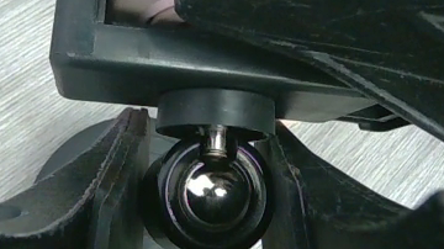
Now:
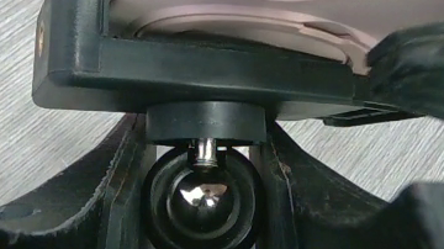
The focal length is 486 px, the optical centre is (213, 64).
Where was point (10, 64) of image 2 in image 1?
[43, 7]
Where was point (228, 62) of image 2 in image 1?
moved
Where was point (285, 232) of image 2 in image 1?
on the gripper
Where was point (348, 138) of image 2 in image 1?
hidden
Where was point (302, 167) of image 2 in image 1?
on the gripper
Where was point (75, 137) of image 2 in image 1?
hidden
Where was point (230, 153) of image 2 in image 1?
moved
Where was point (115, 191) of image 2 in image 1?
on the gripper
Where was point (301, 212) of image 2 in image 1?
on the gripper
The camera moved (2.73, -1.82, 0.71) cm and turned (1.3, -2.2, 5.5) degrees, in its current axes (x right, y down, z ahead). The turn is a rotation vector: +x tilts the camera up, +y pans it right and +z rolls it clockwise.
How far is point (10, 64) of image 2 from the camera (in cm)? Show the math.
Same point in image 1: (43, 7)
Lens distortion: small
Corrected for the turn = (43, 7) rotated by (-1.3, 2.2, -5.5) degrees = (60, 34)
Shift in x = 60 - 10 = 50 px
Pixels from centre = 60 - 213 = -153 px
Depth = (focal length * move right - pixels from centre * move ahead) / shift = (486 * 2.73 - (-153) * 0.71) / 50 = (1326.78 - (-108.63)) / 50 = 1435.41 / 50 = 28.7 cm
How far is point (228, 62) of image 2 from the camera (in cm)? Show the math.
Same point in image 1: it moved, so can't triangulate
Depth ≈ 9.4 cm
